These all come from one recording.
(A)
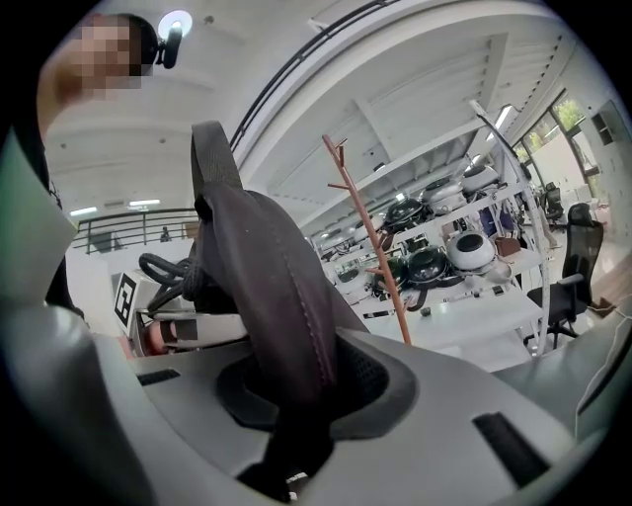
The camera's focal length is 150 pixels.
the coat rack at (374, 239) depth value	0.624 m.
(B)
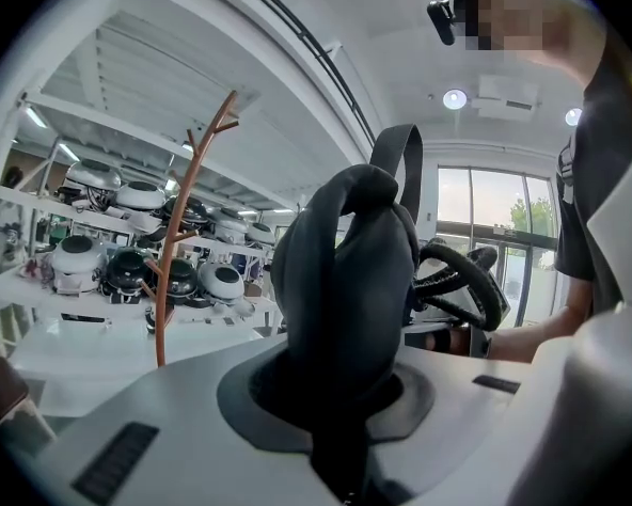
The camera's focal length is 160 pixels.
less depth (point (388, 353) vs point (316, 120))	Point (388, 353).
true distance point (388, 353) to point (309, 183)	3.547 m.
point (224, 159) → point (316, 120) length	2.222 m.
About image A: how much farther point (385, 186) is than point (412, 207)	0.271 m.
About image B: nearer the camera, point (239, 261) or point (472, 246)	Point (239, 261).
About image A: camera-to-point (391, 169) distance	0.849 m.
